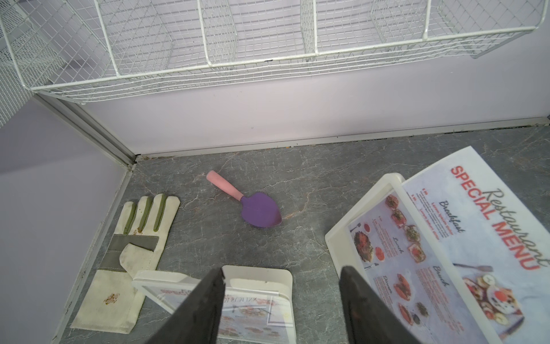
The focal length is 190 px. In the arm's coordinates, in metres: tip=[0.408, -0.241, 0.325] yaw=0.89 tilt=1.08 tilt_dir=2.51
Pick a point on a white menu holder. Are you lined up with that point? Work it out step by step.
White menu holder: pixel (256, 319)
Spot straight below the gripper: (287, 295)
Offset right in the image ~ -0.038 m
Offset up in the image ~ -0.018 m
Image right, in the arm's axes = (cos(yaw), sin(yaw)) = (cos(0.89), sin(0.89)) = (0.629, 0.777)
Image up, in the arm's axes = (-sin(yaw), cos(yaw)) = (-0.777, 0.629)
Move = offset right * image right + offset up * image up = -0.038 * (0.629, 0.777) + (-0.018) * (-0.777, 0.629) = (-0.010, -0.041) m
Goal = tip + move = (0.408, -0.241) + (-0.010, -0.041) = (0.398, -0.282) m
Length of the move = sqrt((-0.010)**2 + (-0.041)**2) = 0.042 m
Lined up (within 0.02 m)? 0.042 >= 0.02, so no
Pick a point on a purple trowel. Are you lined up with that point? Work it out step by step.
Purple trowel: pixel (260, 213)
Spot straight below the gripper: (287, 295)
Offset right in the image ~ -0.065 m
Offset up in the image ~ 0.163 m
Image right, in the arm's axes = (cos(yaw), sin(yaw)) = (cos(0.89), sin(0.89)) = (0.629, 0.777)
Image up, in the arm's axes = (-sin(yaw), cos(yaw)) = (-0.777, 0.629)
Move = offset right * image right + offset up * image up = -0.065 * (0.629, 0.777) + 0.163 * (-0.777, 0.629) = (-0.168, 0.052) m
Goal = tip + move = (0.408, -0.241) + (-0.168, 0.052) = (0.240, -0.189) m
Length of the move = sqrt((-0.168)**2 + 0.052**2) = 0.176 m
Lined up (within 0.02 m)? 0.176 >= 0.02, so no
